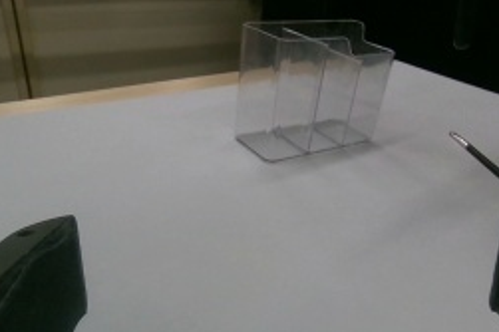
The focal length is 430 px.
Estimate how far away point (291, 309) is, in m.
0.225
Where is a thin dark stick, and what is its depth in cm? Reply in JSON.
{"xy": [472, 148], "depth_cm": 41.6}
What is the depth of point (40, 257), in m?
0.074
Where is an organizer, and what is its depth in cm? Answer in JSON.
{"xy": [313, 72], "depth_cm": 33.5}
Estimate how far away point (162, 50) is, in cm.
162.3
